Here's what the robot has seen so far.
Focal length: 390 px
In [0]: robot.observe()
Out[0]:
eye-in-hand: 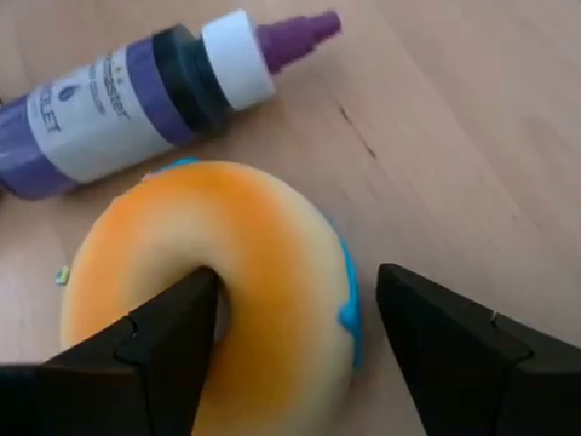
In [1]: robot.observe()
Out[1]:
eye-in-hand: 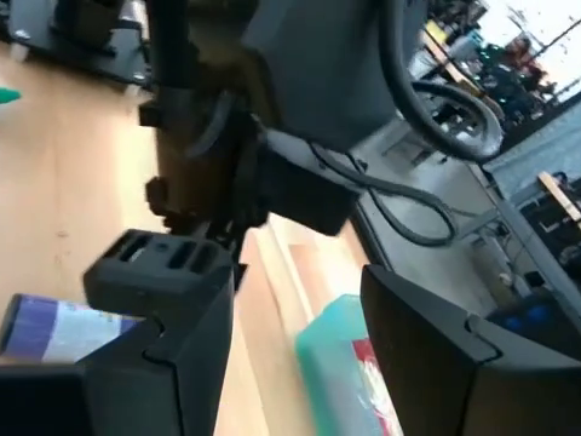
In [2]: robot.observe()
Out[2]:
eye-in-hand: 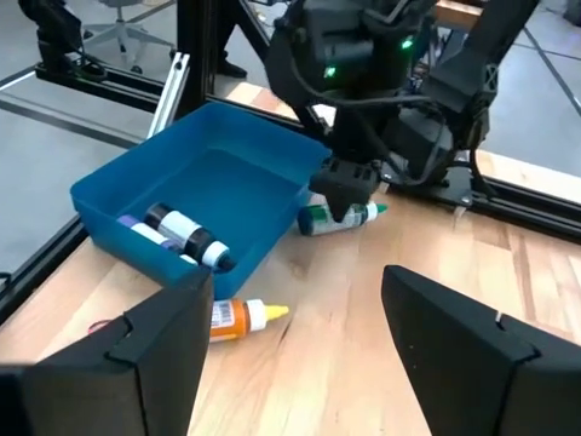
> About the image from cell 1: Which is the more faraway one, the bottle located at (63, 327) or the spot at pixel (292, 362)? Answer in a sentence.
In terms of distance to the camera, between the bottle located at (63, 327) and the spot at pixel (292, 362) the larger belongs to the spot at pixel (292, 362).
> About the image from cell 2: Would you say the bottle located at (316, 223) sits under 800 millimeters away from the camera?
yes
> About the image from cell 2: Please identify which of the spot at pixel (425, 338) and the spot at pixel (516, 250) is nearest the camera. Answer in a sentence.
Of the spot at pixel (425, 338) and the spot at pixel (516, 250), the one in front from the camera's view is the spot at pixel (425, 338).
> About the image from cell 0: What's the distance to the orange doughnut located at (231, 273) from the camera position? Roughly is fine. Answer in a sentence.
The distance between the camera and the orange doughnut located at (231, 273) comes out to 92 millimeters.
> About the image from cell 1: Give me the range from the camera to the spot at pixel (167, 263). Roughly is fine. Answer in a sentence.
The range from the camera to the spot at pixel (167, 263) is 157 millimeters.
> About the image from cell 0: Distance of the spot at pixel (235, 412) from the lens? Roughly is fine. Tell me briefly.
The depth of the spot at pixel (235, 412) is 86 millimeters.
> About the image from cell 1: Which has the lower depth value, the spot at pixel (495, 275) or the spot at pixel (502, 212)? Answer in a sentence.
Weighing the spot at pixel (495, 275) against the spot at pixel (502, 212) for camera distance, the nearer is the spot at pixel (502, 212).
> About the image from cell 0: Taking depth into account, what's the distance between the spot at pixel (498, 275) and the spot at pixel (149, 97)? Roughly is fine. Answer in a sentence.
distance from the spot at pixel (498, 275) to the spot at pixel (149, 97) is roughly 102 millimeters
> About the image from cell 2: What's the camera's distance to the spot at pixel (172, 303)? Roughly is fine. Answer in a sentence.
The distance between the lens and the spot at pixel (172, 303) is 78 millimeters.
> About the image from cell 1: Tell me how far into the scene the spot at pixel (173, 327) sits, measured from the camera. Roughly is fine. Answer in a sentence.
The distance between the camera and the spot at pixel (173, 327) comes out to 67 millimeters.
